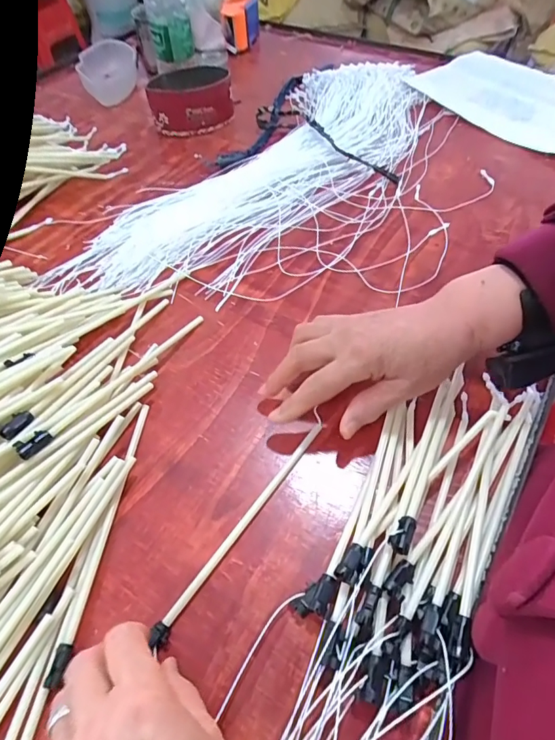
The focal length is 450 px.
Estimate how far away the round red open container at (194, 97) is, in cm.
67.1
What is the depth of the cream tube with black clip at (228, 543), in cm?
32.9
